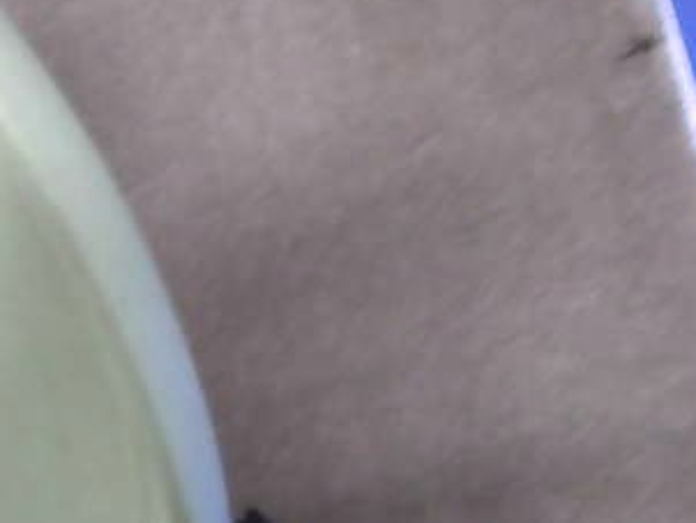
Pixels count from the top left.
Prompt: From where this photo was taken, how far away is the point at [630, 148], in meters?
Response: 0.296 m

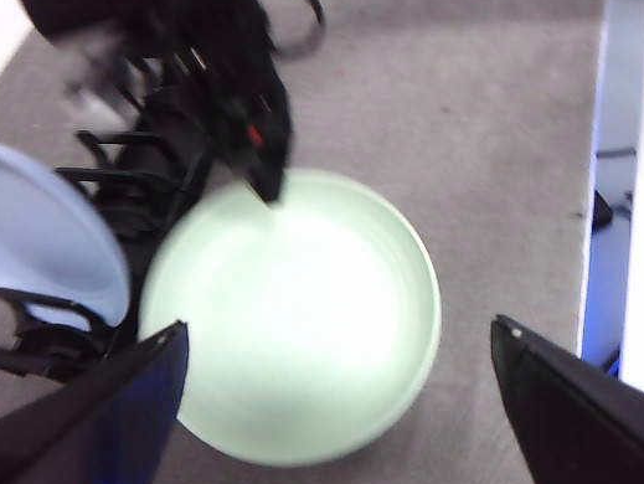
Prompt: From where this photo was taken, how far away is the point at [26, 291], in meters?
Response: 0.517 m

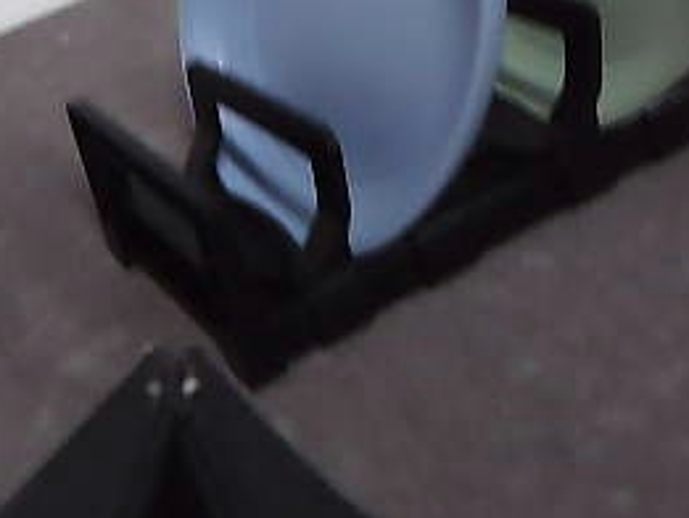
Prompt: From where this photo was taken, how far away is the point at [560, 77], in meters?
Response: 0.501 m

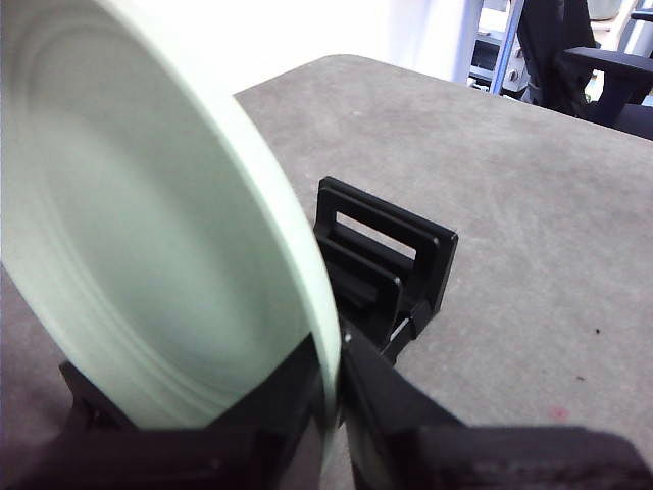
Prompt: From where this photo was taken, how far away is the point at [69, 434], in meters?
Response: 0.253 m

